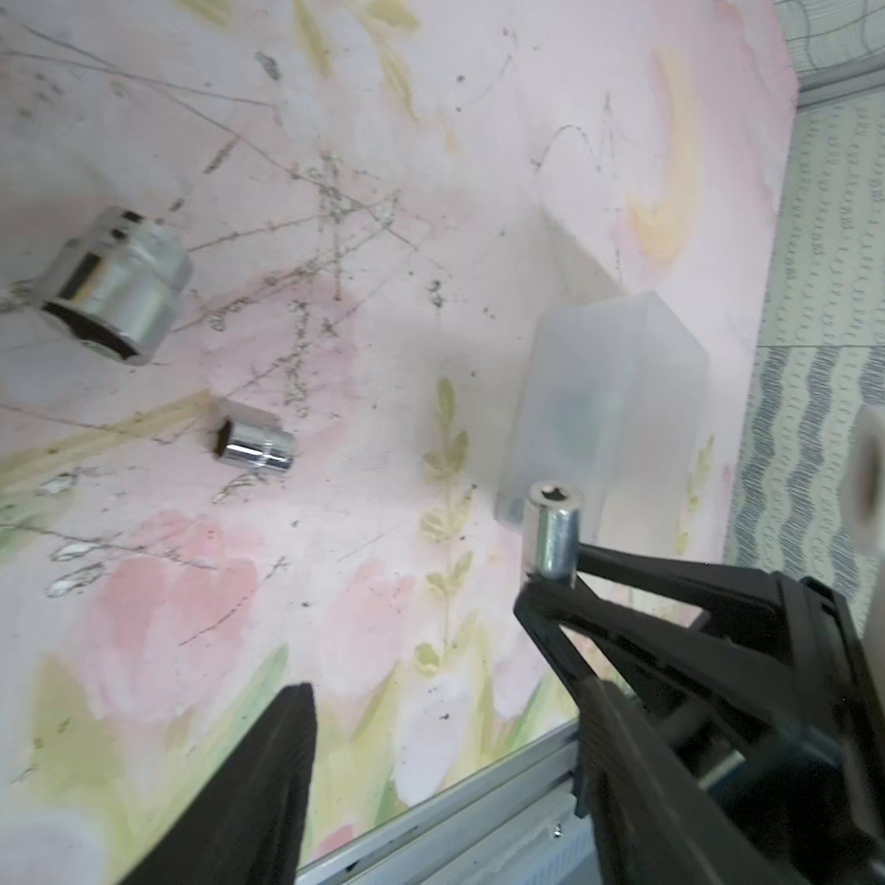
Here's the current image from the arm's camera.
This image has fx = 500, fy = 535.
Compared with the fingertips, the large socket located at [116, 286] sits off to the side by nine centimetres left.
Relative to the end effector, the small socket located at [255, 443] falls on the left.
The axial distance from the jaws to the small socket located at [255, 443] is ten centimetres.
Ignoring sideways offset, the large socket located at [116, 286] is ahead of the fingertips along the tool axis by seven centimetres.
